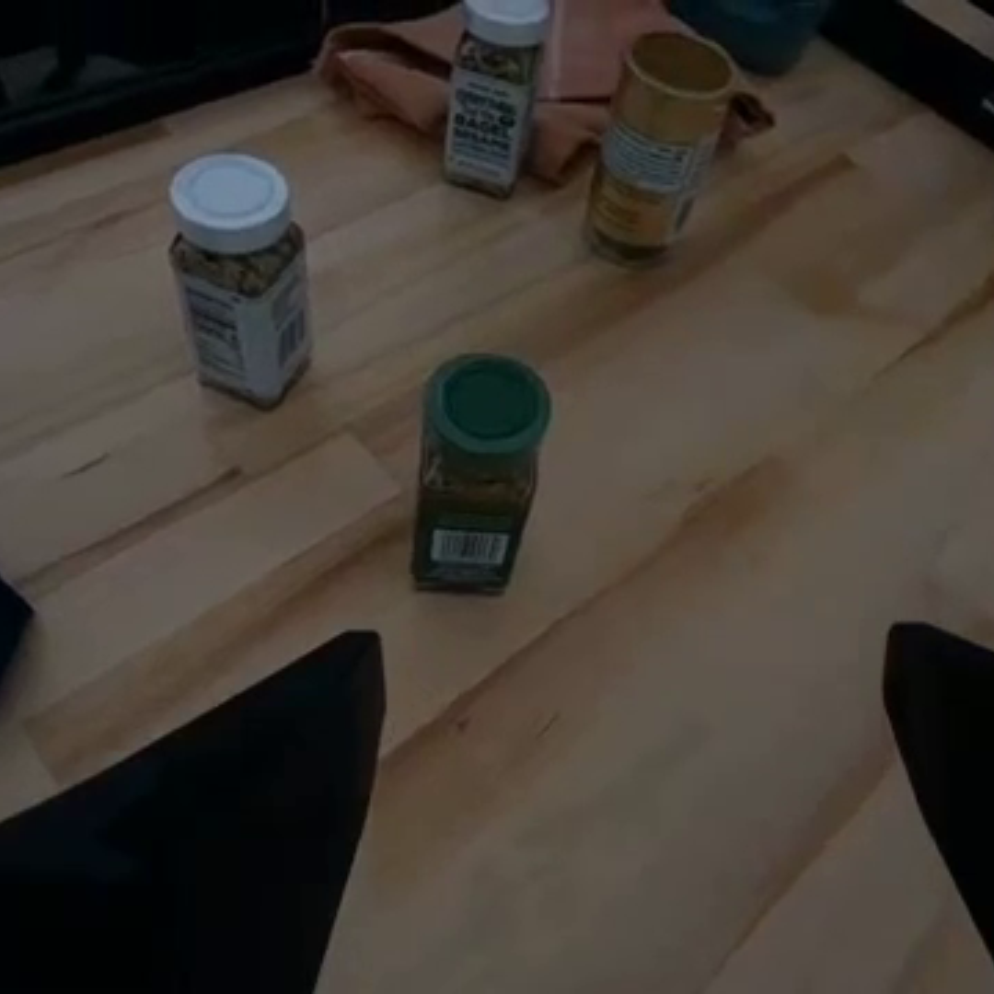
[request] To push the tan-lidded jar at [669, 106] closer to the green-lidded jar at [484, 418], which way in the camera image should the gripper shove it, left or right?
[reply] Left
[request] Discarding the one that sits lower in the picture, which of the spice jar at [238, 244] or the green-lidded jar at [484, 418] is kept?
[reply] The spice jar
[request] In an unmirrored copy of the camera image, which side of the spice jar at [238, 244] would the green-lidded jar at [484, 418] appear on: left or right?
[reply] Right
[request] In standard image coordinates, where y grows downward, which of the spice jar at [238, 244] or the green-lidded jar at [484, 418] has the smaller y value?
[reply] The spice jar
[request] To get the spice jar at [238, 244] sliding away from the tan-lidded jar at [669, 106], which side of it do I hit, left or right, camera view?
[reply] Right
